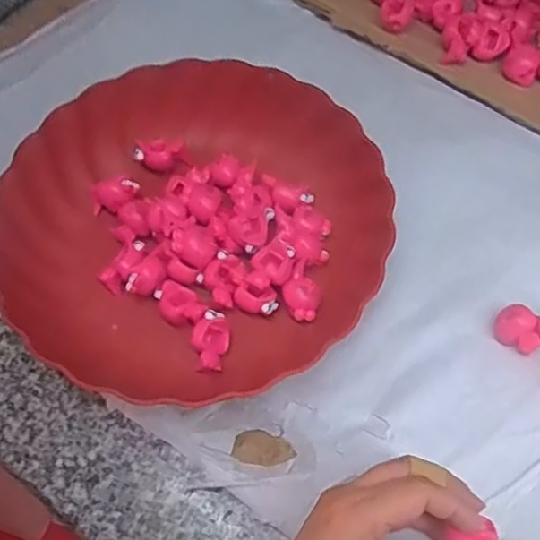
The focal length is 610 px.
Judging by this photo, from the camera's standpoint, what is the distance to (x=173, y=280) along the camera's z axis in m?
0.403

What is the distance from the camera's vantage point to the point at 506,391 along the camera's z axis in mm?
365

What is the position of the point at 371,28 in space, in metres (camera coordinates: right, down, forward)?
(0.081, -0.180, 0.515)

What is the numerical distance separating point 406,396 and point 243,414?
3.97 inches

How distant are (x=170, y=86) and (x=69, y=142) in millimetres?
81

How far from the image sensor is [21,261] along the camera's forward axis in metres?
0.398

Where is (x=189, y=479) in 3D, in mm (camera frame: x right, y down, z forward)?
(-48, 129, 358)

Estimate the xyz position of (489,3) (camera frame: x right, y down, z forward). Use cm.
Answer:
(17.1, -19.7, 50.6)

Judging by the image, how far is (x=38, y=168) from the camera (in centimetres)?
43.2

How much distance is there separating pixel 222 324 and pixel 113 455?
105 millimetres

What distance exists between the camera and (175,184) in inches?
17.24

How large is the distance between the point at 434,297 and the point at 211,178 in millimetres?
173

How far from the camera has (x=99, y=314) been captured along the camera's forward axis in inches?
16.06

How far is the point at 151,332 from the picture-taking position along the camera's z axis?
0.418 m

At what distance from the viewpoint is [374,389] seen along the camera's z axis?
1.209 ft

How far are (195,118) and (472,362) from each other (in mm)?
264

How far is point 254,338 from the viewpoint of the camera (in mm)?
391
